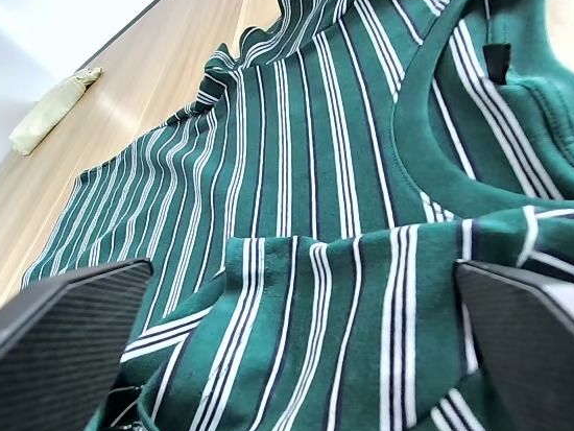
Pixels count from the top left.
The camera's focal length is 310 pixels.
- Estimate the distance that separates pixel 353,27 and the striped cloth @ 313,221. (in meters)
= 0.157
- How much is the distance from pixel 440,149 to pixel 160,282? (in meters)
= 0.177
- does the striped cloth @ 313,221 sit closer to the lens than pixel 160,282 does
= yes
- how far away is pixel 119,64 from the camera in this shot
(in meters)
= 0.583
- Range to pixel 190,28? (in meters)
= 0.462
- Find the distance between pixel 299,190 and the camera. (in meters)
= 0.178
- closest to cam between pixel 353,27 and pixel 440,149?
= pixel 440,149
